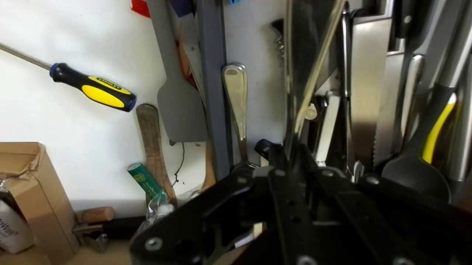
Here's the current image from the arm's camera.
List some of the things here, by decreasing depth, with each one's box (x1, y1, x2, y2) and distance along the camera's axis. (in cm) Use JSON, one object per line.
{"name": "wooden handle", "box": [81, 206, 115, 224], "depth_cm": 43.1}
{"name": "white paper bag", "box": [0, 200, 34, 254], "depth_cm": 42.4}
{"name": "wooden handle", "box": [202, 140, 216, 191], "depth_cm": 40.9}
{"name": "green cylindrical tube", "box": [127, 163, 166, 199], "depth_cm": 38.8}
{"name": "black ladle", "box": [382, 1, 472, 202], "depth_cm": 36.4}
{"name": "metal knife", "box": [373, 0, 415, 167], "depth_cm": 36.3}
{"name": "cardboard box", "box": [0, 142, 79, 265], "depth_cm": 36.2}
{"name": "wooden handle", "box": [136, 104, 177, 208], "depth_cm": 35.2}
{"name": "gray spatula", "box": [148, 1, 208, 142], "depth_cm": 33.5}
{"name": "yellow and black screwdriver", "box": [0, 43, 136, 112], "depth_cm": 31.3}
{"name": "metal knife", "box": [350, 0, 393, 166], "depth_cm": 28.0}

